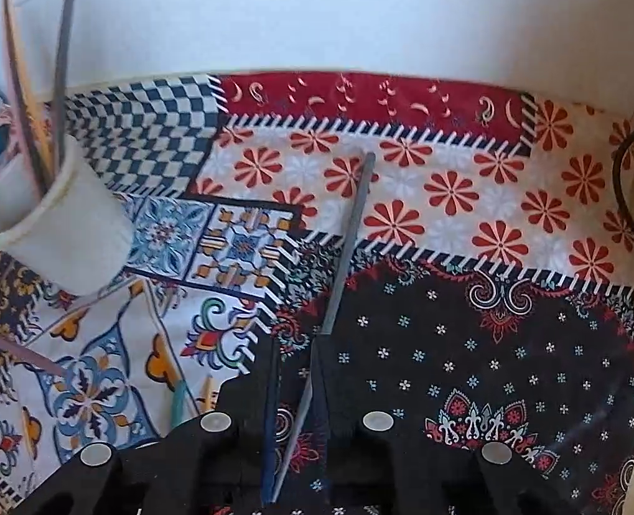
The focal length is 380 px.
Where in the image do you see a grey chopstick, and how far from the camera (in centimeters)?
(350, 241), 24.7 centimeters

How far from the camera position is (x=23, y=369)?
0.759 ft

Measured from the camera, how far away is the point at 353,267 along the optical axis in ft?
0.797

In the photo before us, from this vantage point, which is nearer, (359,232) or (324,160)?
(359,232)

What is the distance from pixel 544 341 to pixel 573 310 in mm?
33

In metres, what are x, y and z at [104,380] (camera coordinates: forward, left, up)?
(0.224, 0.144, -0.085)

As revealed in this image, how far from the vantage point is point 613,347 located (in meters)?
0.189

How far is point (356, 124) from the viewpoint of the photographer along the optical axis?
0.956 ft

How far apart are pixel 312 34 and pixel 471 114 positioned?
0.131 m

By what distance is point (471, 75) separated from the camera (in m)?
0.244

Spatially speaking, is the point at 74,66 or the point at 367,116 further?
the point at 74,66

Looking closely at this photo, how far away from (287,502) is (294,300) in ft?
0.401

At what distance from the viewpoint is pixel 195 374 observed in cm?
22.1

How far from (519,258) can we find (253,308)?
17.7cm

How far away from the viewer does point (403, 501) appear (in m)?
0.056

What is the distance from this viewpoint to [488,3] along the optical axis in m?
0.190

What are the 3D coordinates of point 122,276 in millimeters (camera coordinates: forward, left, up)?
(262, 146, -15)

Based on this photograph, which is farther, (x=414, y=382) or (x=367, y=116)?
(x=367, y=116)
